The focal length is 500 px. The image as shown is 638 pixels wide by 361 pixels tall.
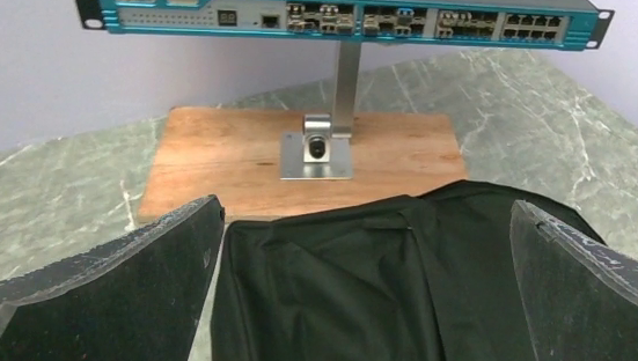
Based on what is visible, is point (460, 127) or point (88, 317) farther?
point (460, 127)

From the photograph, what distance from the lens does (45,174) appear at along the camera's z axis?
2.314 ft

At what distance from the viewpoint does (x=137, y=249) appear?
10.7cm

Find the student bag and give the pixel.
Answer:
(360, 334)

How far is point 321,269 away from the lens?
478 mm

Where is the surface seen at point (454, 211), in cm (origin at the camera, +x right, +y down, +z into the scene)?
(15.6, 3.5, 56.2)

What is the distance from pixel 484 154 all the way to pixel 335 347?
444 millimetres

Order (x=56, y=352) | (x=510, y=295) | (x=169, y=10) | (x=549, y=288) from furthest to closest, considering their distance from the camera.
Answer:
1. (x=510, y=295)
2. (x=169, y=10)
3. (x=549, y=288)
4. (x=56, y=352)

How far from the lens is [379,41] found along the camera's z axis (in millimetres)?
450

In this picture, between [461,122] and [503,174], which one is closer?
[503,174]

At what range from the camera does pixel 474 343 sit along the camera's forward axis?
1.432 feet

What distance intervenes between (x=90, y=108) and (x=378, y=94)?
442 millimetres

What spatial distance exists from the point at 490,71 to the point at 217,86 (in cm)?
51.3

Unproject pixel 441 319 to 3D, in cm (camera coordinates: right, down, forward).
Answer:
(10.8, 12.1, 43.2)

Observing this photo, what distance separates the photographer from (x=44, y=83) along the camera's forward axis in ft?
2.31

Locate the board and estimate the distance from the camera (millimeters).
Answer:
(231, 162), 713 millimeters

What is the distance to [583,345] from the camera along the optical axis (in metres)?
0.09

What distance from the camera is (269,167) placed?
70.8 centimetres

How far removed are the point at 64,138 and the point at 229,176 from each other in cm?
25.6
